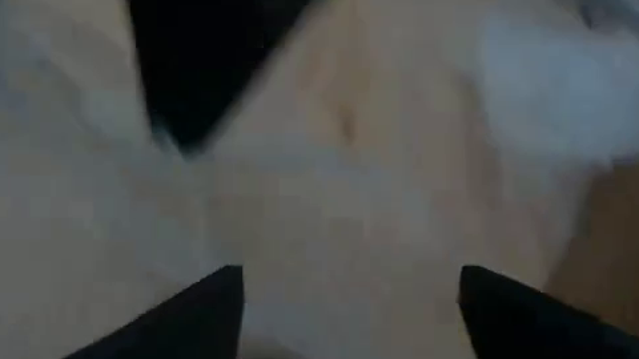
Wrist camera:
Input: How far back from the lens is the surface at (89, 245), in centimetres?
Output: 24 cm
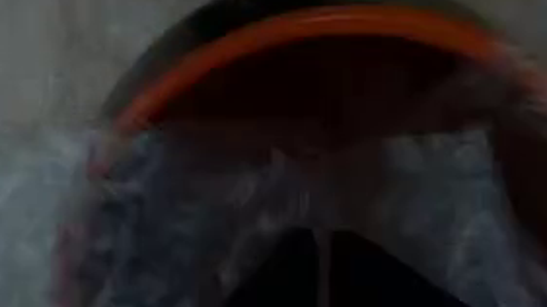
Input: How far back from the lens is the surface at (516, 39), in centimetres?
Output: 19 cm
